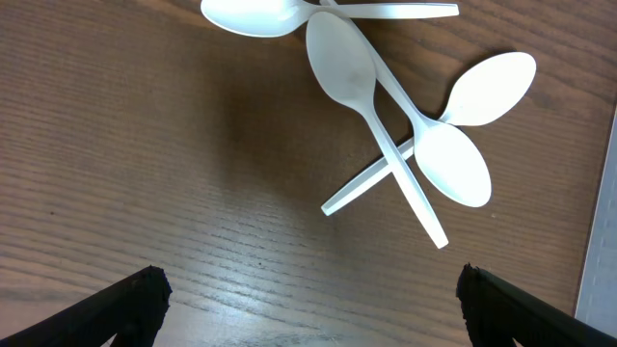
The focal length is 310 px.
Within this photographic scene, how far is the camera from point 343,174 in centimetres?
21.0

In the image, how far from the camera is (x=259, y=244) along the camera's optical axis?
0.205 metres

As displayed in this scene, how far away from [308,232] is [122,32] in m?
0.173

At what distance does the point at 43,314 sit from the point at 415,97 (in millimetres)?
276

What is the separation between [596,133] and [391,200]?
0.534ft

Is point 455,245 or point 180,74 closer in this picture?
point 180,74

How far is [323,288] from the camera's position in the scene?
21.0 cm

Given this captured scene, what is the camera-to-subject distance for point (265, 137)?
8.04 inches

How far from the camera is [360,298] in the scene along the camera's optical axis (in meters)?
0.212

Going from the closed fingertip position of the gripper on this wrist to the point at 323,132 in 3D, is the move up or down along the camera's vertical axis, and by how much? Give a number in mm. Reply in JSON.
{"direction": "up", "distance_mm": 61}

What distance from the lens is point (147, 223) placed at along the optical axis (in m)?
0.198

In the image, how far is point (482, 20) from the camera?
8.58 inches

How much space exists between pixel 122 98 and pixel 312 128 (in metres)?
0.121

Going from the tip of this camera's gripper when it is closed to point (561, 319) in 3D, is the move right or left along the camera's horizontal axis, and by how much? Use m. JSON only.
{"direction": "right", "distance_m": 0.051}

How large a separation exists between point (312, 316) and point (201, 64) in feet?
0.594

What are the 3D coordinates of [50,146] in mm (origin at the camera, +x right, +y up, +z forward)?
(-161, 16, 191)

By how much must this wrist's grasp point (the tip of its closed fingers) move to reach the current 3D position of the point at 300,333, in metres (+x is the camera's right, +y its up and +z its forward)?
(-0.006, -0.073, 0.114)

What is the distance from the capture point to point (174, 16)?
19.7 cm

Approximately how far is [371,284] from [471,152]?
4.34 inches

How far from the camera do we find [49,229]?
7.56 inches

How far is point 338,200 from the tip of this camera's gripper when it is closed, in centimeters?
11.6

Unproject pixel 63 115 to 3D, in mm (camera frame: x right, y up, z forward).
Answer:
(-153, 36, 192)

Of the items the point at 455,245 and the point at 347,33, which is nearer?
the point at 347,33

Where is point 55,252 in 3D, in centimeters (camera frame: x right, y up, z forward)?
(-15.9, -4.9, 19.3)
